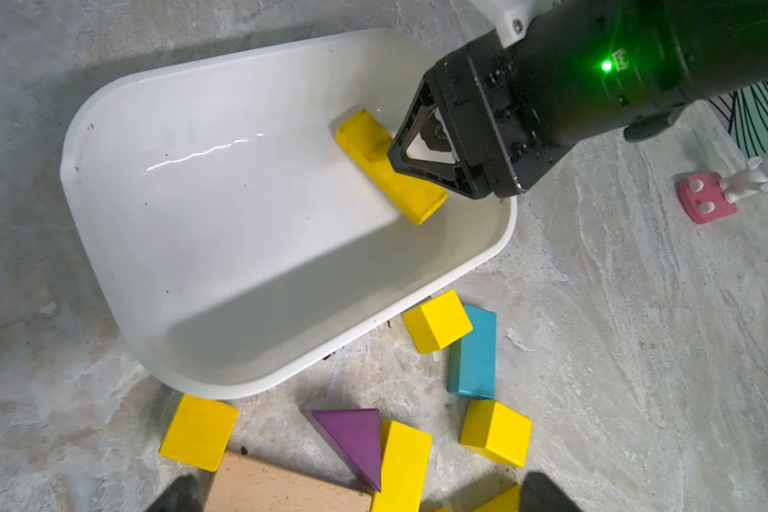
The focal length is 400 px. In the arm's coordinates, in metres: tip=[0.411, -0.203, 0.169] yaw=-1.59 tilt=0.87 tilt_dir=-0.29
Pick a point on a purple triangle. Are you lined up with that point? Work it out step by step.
Purple triangle: at (353, 438)
Spot straight below the gripper: (280, 446)
Gap right in the image ~ 0.037 m
Gap up in the image ~ 0.005 m
Image right, in the arm's axes = (cos(yaw), sin(yaw)) = (cos(-1.59), sin(-1.59)) = (-0.019, -1.000)
Image up, in the arm's axes = (-sin(yaw), cos(yaw)) = (1.000, -0.019)
Move = gap right * image right + gap up * image up = 0.037 * (-0.019, -1.000) + 0.005 * (1.000, -0.019) = (0.004, -0.037) m
Target = tip + move = (0.411, -0.203) + (0.004, -0.037) = (0.415, -0.240) m
Length of the move = sqrt(0.004**2 + (-0.037)**2) = 0.037 m
Lined up (within 0.02 m)? 0.037 >= 0.02, so no
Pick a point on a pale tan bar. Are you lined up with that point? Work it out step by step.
Pale tan bar: at (285, 504)
Spot straight below the gripper: (280, 446)
Gap right in the image ~ 0.002 m
Gap up in the image ~ -0.026 m
Image right, in the arm's axes = (cos(yaw), sin(yaw)) = (cos(-1.59), sin(-1.59)) = (-0.019, -1.000)
Image up, in the arm's axes = (-sin(yaw), cos(yaw)) = (1.000, -0.019)
Move = gap right * image right + gap up * image up = 0.002 * (-0.019, -1.000) + (-0.026) * (1.000, -0.019) = (-0.026, -0.002) m
Target = tip + move = (0.411, -0.203) + (-0.026, -0.002) = (0.385, -0.205) m
Length of the move = sqrt((-0.026)**2 + (-0.002)**2) = 0.026 m
Lined up (within 0.02 m)? 0.026 >= 0.02, so no
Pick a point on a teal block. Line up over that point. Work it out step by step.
Teal block: at (474, 352)
Spot straight below the gripper: (280, 446)
Gap right in the image ~ 0.129 m
Gap up in the image ~ 0.054 m
Image right, in the arm's axes = (cos(yaw), sin(yaw)) = (cos(-1.59), sin(-1.59)) = (-0.019, -1.000)
Image up, in the arm's axes = (-sin(yaw), cos(yaw)) = (1.000, -0.019)
Move = gap right * image right + gap up * image up = 0.129 * (-0.019, -1.000) + 0.054 * (1.000, -0.019) = (0.052, -0.130) m
Target = tip + move = (0.411, -0.203) + (0.052, -0.130) = (0.463, -0.333) m
Length of the move = sqrt(0.052**2 + (-0.130)**2) = 0.140 m
Lined up before moving (within 0.02 m)? 0.140 >= 0.02, so no
